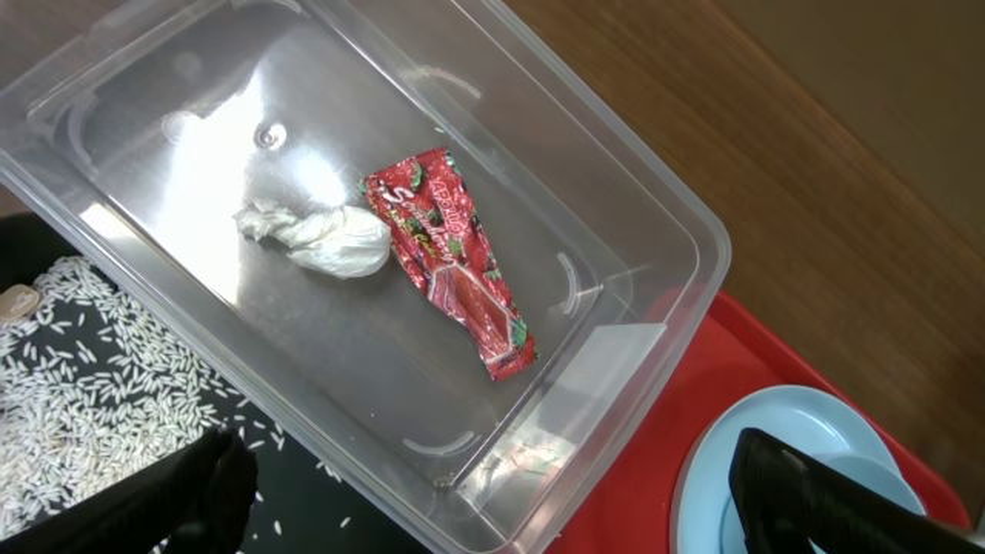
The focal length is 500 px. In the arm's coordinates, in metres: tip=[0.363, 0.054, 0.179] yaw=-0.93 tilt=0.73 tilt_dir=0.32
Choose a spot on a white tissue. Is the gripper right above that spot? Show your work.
White tissue: at (336, 240)
Where the gripper would land: (396, 416)
Error right in the picture ≈ -0.037 m
Error up in the picture ≈ 0.085 m
Picture right, in the arm's axes = (cos(yaw), sin(yaw)) = (cos(-0.93), sin(-0.93)) = (0.598, -0.802)
Picture up, in the arm's axes = (-sin(yaw), cos(yaw)) = (0.802, 0.598)
Move = error right · picture right + error up · picture up = -0.037 · (0.598, -0.802) + 0.085 · (0.802, 0.598) = (0.046, 0.081) m
New position = tip + move = (0.363, 0.054) + (0.046, 0.081) = (0.409, 0.135) m
Length of the move = √(0.046² + 0.081²) = 0.093 m
Lined up (within 0.02 m)? 0.093 ≥ 0.02, so no
